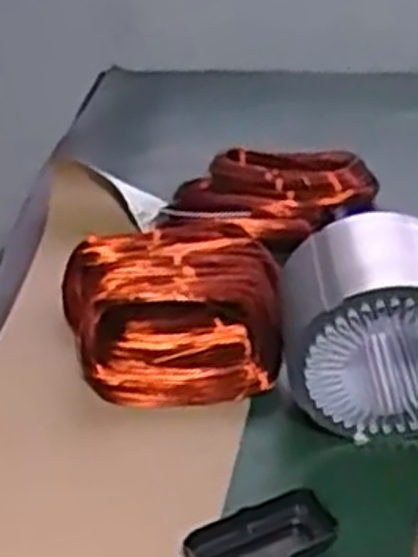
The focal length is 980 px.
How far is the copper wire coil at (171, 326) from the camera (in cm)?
91.8
